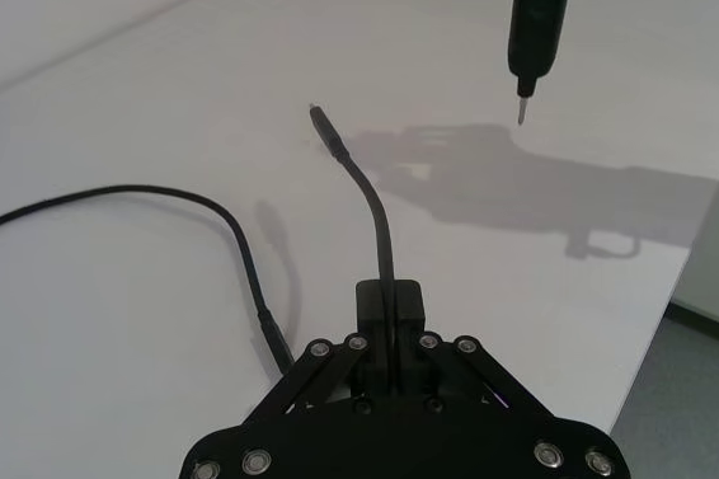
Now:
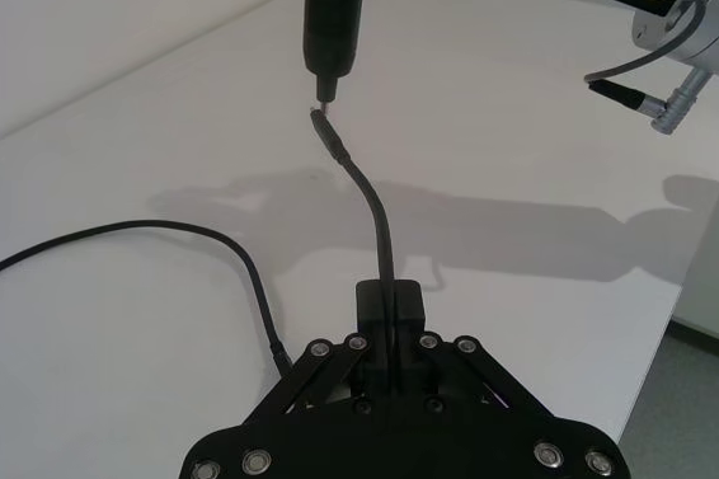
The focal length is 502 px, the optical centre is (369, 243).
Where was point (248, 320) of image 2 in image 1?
[237, 290]
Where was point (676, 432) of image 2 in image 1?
[668, 411]
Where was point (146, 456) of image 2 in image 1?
[129, 427]
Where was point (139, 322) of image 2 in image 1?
[124, 289]
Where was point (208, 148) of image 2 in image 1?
[200, 112]
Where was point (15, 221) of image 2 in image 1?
out of view
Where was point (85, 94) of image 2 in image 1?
[73, 54]
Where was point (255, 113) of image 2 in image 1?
[250, 77]
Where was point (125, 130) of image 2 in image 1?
[113, 92]
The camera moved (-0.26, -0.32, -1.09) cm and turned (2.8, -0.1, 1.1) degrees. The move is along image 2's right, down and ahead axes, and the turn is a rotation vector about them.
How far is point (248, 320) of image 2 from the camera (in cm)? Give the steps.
Match in image 1: (237, 290)
Lens distortion: small
Without the rotation = (237, 290) rotated by (-2.8, 0.1, -1.1) degrees = (238, 317)
Disparity in x = 238 - 248 = -10 px
Pixels from centre = 238 - 369 = -131 px
Depth = (focal length · move right - pixels from centre · move ahead) / disparity = (502 · (-0.26) - (-131) · (-1.09)) / (-10) = (-130.52 - 142.79) / (-10) = -273.31 / (-10) = 27.3 cm
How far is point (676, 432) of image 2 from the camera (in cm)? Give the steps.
Match in image 1: (668, 411)
Lens distortion: small
Without the rotation = (668, 411) rotated by (-2.8, 0.1, -1.1) degrees = (678, 433)
Disparity in x = 678 - 676 = 2 px, too small to triangulate
Estimated depth ≈ 100.6 cm
